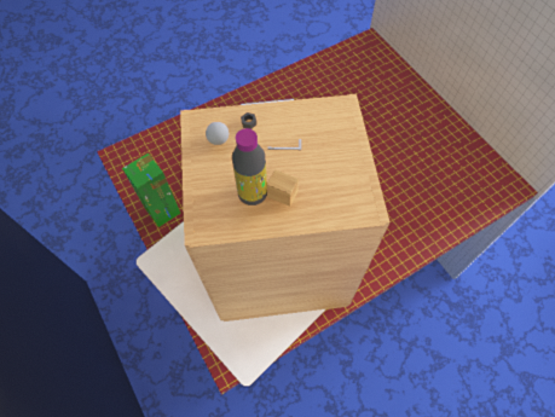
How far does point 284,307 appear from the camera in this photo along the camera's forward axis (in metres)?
1.071

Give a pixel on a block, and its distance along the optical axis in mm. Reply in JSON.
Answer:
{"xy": [282, 187], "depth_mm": 702}

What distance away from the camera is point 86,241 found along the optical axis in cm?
202.6

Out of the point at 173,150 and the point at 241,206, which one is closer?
the point at 241,206

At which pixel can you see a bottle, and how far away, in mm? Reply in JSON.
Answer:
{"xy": [249, 168], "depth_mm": 641}

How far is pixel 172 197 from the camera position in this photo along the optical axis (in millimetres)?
1177

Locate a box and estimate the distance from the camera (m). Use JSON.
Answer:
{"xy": [152, 189], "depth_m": 1.096}

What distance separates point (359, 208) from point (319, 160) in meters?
0.112

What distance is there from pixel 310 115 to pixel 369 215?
0.223 m

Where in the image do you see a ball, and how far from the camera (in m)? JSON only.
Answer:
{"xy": [217, 133], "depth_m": 0.760}

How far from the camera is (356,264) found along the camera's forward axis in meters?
0.863

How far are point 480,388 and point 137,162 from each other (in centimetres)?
151.5

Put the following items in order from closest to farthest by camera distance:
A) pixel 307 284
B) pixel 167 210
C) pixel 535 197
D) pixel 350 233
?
1. pixel 350 233
2. pixel 307 284
3. pixel 167 210
4. pixel 535 197

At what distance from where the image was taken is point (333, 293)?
1.015 m

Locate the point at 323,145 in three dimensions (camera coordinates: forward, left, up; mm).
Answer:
(790, -80, 110)

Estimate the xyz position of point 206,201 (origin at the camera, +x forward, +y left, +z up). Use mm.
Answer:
(740, 116, 12)

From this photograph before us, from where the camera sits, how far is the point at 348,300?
1084 millimetres

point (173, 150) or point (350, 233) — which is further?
point (173, 150)

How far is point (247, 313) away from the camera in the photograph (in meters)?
1.078

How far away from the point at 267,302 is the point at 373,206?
0.400 m

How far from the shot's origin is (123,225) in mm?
2061
